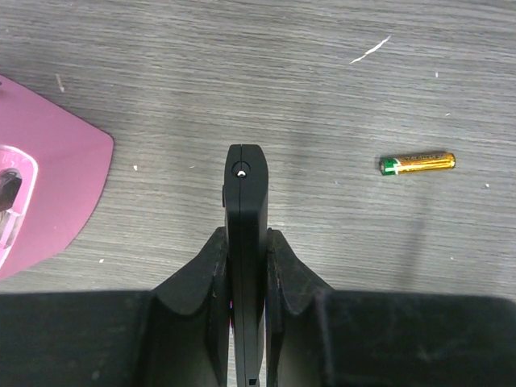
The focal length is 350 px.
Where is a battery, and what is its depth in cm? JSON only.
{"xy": [429, 161], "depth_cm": 20.9}
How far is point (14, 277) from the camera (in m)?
0.25
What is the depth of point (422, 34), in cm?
19.8
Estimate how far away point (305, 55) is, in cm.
20.3
